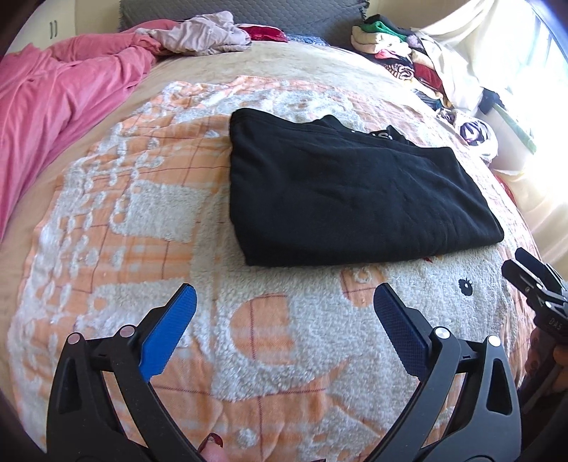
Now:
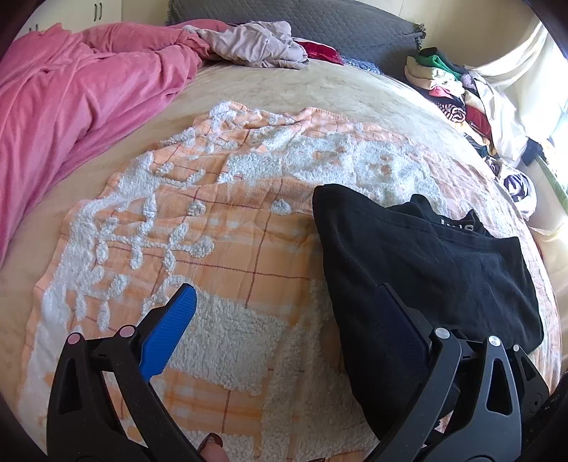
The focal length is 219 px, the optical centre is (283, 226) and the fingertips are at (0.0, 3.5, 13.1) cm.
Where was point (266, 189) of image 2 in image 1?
[199, 124]
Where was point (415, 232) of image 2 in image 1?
[316, 133]
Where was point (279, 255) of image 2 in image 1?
[206, 157]
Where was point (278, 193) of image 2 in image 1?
[207, 125]
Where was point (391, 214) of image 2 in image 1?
[292, 124]
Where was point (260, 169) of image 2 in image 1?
[198, 117]
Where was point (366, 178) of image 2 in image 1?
[282, 112]
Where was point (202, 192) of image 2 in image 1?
[156, 132]
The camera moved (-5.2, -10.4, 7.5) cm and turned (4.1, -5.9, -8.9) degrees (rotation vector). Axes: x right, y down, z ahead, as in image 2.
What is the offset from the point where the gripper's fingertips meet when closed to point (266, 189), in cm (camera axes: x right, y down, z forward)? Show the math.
Match in image 1: (199, 124)
Lens distortion: too large to triangulate
Estimated depth ≈ 22.2 cm
Right of the camera = (x - centre x) * depth / focal length = (266 - 283) * 22.2 / 219 = -1.7 cm
Down from the camera = (y - centre y) * depth / focal length = (189 - 226) * 22.2 / 219 = -3.8 cm
Offset = (right, down, depth) - fingertips = (-1.7, -3.8, 22.2) - (0.0, 3.5, 13.1) = (-1.7, -7.3, 9.1) cm
Would the fingertips close on that exact spot? no
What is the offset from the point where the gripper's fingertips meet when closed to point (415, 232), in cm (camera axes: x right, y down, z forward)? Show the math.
Match in image 1: (316, 133)
Lens distortion: too large to triangulate
Estimated depth ≈ 21.4 cm
Right of the camera ≈ 14.8 cm
Down from the camera ≈ 0.6 cm
Offset = (right, down, depth) - fingertips = (14.8, 0.6, 21.4) - (0.0, 3.5, 13.1) = (14.8, -2.9, 8.3) cm
Would the fingertips close on that exact spot? no
